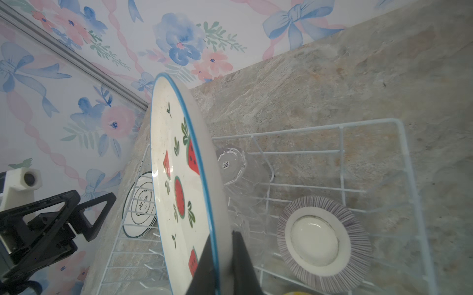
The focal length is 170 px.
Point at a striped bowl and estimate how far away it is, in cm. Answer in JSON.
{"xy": [317, 243], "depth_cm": 18.7}
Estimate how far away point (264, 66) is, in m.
0.457
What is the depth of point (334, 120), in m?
0.305
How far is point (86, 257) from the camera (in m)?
0.598
